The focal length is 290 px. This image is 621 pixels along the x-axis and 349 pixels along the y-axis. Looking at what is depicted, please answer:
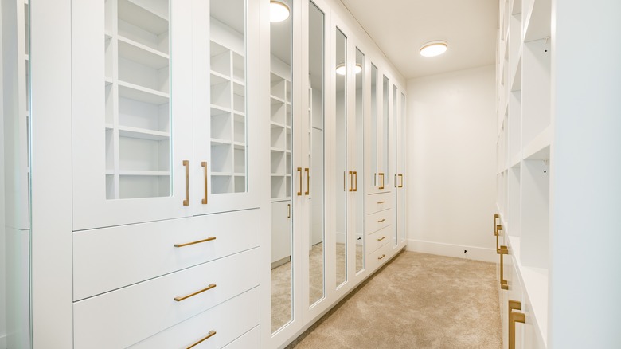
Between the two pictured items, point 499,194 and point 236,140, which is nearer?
point 236,140

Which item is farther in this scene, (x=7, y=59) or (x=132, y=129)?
(x=132, y=129)

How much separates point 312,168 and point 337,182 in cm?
46

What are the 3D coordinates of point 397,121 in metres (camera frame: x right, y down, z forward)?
(1.23, -0.75, 4.11)

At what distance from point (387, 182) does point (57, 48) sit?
3.32 metres

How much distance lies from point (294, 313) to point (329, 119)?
1.48 meters

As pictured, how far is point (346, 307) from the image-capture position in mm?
2518

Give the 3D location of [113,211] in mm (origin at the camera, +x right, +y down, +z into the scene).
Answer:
(-709, 133, 1043)

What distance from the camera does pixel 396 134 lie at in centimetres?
407

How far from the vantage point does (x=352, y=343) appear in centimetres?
197

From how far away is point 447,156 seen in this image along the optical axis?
4.32m

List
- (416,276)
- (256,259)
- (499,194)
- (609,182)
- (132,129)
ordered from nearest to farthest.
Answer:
(609,182) < (132,129) < (256,259) < (499,194) < (416,276)

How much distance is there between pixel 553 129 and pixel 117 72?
1293 millimetres

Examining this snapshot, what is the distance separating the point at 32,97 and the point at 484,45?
4.03 m

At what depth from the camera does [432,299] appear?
2686 millimetres

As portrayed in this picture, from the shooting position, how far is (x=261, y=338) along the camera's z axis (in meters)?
1.67

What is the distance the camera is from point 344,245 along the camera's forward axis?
104 inches

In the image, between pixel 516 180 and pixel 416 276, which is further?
pixel 416 276

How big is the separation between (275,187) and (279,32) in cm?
99

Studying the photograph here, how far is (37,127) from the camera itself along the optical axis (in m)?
0.86

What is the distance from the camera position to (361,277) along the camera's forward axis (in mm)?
2932

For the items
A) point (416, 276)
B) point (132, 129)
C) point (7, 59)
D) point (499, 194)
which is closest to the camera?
point (7, 59)

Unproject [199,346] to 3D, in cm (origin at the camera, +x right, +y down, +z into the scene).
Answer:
(-51, 78, 133)
